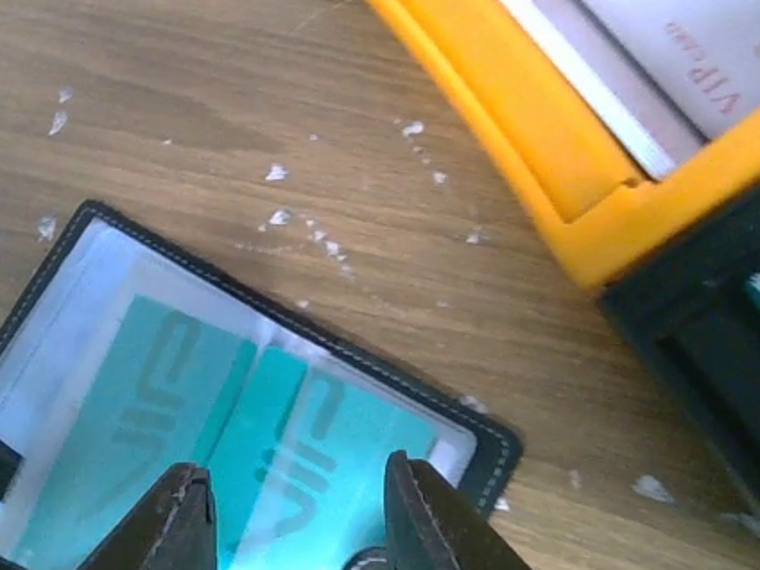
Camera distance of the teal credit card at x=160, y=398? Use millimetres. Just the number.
202
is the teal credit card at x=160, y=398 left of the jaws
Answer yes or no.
yes
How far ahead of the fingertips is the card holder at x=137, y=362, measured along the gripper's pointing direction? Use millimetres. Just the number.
101
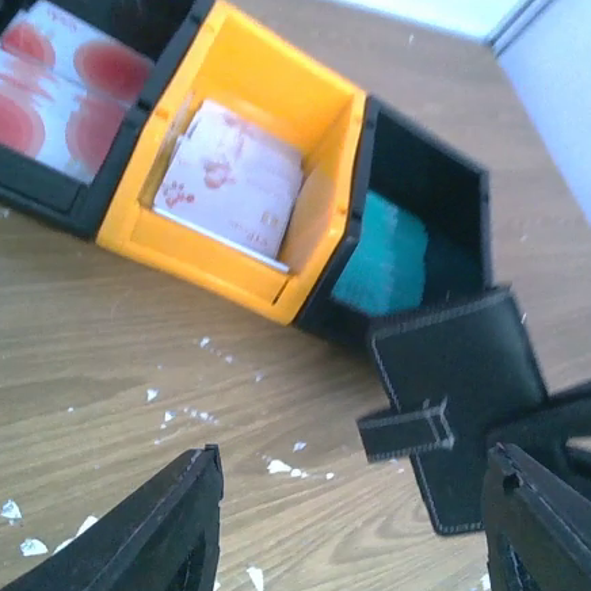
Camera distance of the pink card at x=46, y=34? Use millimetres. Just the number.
339
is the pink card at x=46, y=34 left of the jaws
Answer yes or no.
yes
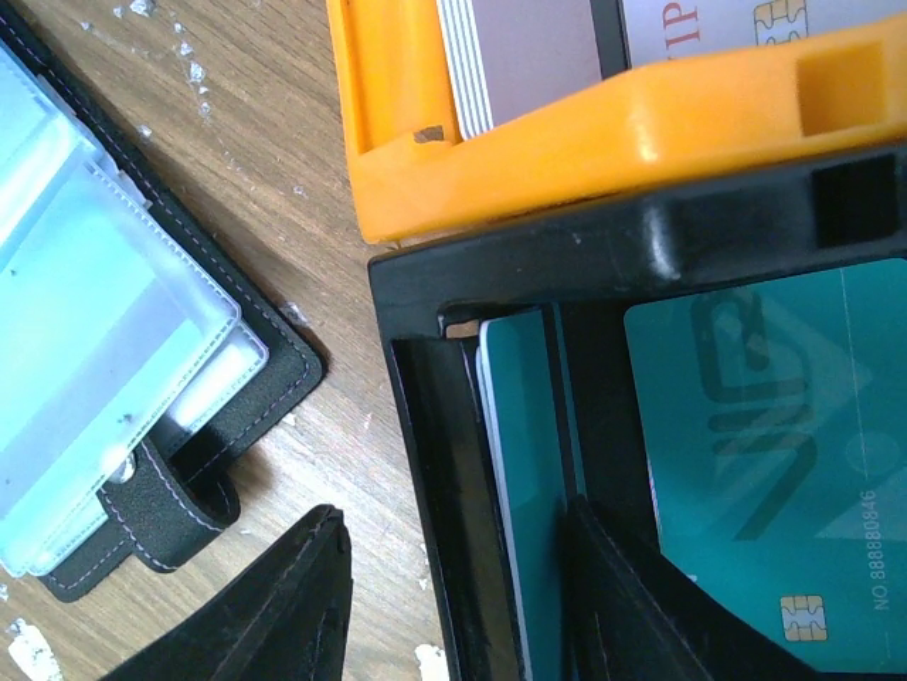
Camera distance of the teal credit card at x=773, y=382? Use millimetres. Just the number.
118
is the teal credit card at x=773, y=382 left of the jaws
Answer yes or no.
no
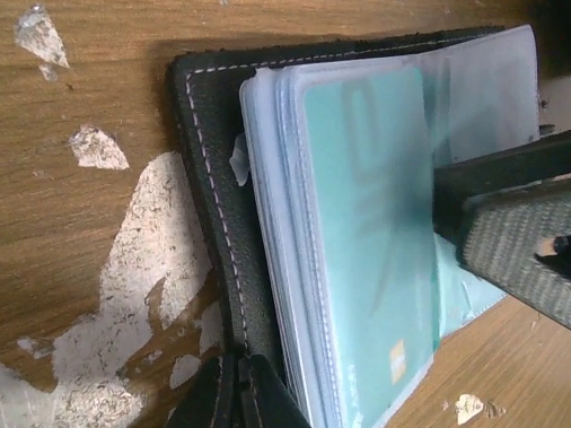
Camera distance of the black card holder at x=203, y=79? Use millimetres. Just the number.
85
